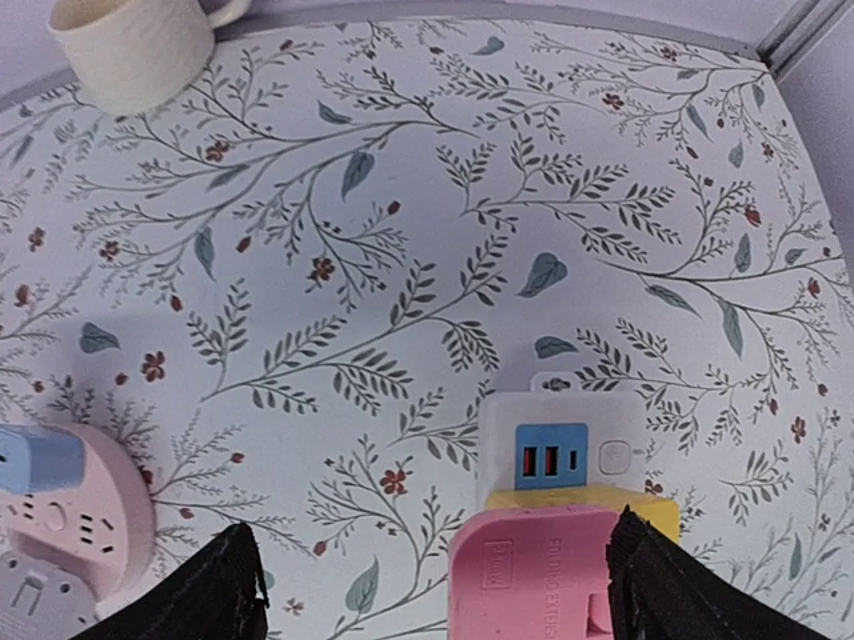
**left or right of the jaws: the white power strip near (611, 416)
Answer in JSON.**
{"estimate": "right"}

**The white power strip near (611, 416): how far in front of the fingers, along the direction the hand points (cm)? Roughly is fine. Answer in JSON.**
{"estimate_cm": 9}

